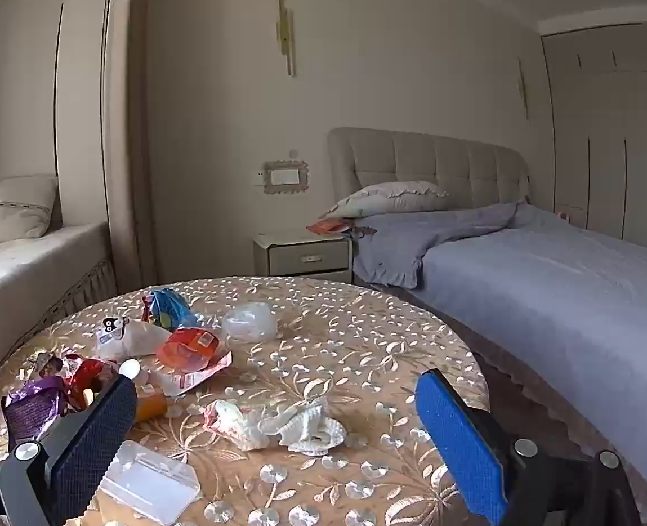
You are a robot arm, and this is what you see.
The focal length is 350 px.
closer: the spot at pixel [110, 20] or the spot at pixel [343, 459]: The spot at pixel [343, 459].
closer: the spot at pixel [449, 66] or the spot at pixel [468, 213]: The spot at pixel [468, 213].
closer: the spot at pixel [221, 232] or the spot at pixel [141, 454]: The spot at pixel [141, 454].
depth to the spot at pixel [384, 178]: 2.11 meters.
